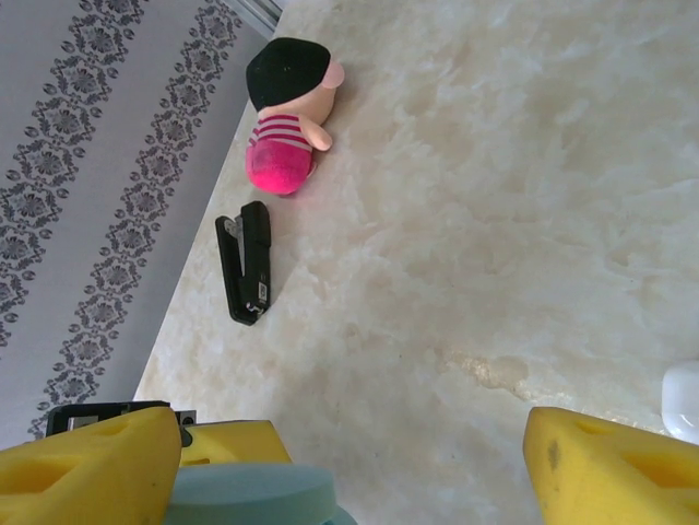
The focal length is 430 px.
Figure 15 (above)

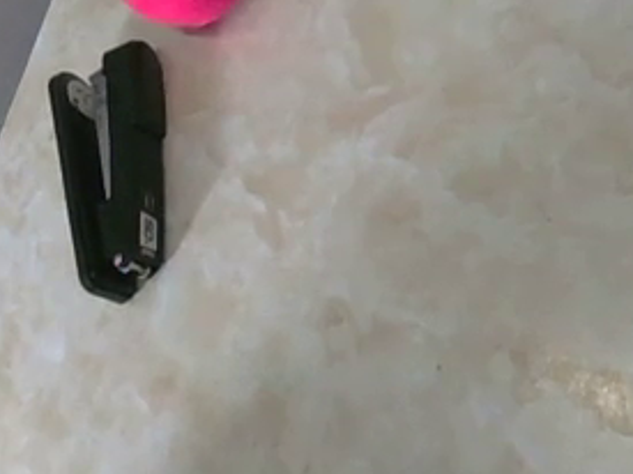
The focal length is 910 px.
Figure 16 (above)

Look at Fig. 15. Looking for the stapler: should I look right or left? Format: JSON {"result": "left"}
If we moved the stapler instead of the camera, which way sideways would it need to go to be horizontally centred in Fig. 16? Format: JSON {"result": "right"}
